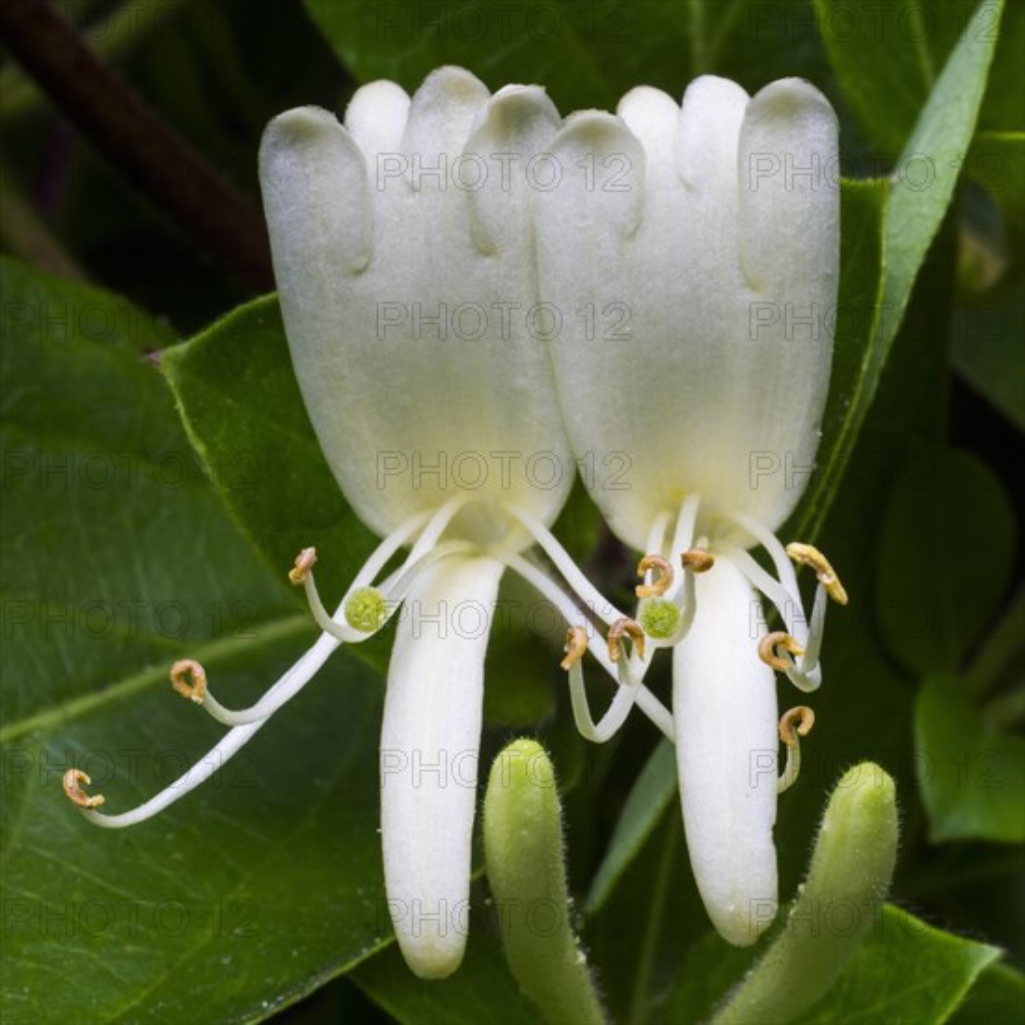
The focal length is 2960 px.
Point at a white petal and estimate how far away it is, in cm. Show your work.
Pixel: (696, 304)
Endpoints: (640, 546), (710, 77)
Apparent size = sqrt((710 - 640)^2 + (546 - 77)^2) = 474 px
True size: about 2.0 cm
Distance = focal length * true size / apparent size = 2960 * 2.0 / 474 = 12.5 cm
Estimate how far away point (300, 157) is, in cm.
12.3
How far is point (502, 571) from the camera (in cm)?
12.9
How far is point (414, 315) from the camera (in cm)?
12.4
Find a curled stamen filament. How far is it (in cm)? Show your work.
Pixel: (207, 759)
Endpoints: (95, 824), (336, 647)
Apparent size = sqrt((336 - 95)^2 + (824 - 647)^2) = 299 px
True size: about 1.3 cm
Distance = focal length * true size / apparent size = 2960 * 1.3 / 299 = 12.9 cm
